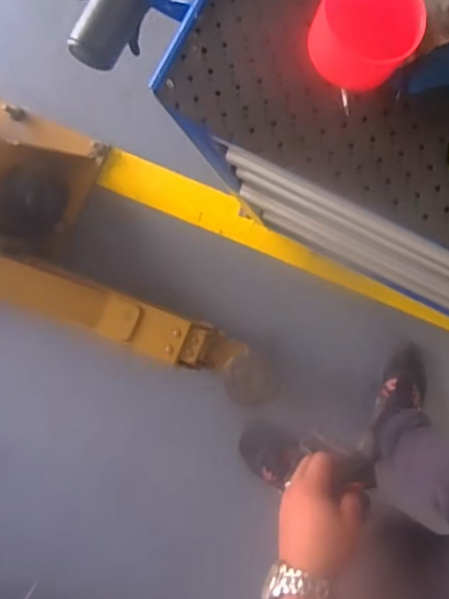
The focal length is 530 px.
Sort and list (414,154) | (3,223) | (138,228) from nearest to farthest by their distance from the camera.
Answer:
1. (414,154)
2. (3,223)
3. (138,228)

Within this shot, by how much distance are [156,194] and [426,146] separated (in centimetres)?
106.1

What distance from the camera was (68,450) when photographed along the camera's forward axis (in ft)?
4.87

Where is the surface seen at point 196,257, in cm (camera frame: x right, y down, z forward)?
(-6.2, -11.4, 136.0)

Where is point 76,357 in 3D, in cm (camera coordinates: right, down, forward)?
(-35.7, 13.0, 145.2)

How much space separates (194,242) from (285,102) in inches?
39.31

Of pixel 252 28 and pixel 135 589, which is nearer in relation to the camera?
pixel 252 28

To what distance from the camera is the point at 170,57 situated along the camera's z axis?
364mm

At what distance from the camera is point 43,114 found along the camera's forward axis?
1.42m

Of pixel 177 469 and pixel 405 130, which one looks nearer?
pixel 405 130

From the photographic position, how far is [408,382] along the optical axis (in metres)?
1.21

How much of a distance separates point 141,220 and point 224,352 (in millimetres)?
386

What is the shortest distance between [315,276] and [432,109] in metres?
0.93

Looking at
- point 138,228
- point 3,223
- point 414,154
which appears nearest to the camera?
point 414,154

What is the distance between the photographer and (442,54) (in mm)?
323

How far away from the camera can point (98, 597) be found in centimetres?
143.2

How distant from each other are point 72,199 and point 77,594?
3.061 feet

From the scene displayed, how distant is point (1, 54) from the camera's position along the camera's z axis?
4.690 feet

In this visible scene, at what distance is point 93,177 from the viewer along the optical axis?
1.36 metres

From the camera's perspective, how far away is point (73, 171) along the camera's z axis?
52.19 inches

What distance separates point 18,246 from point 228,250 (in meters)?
0.48

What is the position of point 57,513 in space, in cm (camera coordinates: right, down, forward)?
(-39.3, 50.7, 149.3)
